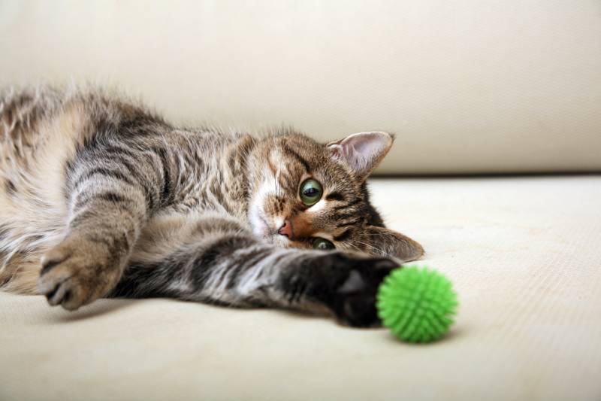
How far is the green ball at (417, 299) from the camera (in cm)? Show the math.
Edges: (376, 304), (458, 304)
Physical size ≈ 4.5 cm
Size in pixels = 458 - 376 = 82 px
Focal length ≈ 880 px
Distance = focal length × physical size / size in pixels = 880 × 4.5 / 82 = 48.3 cm
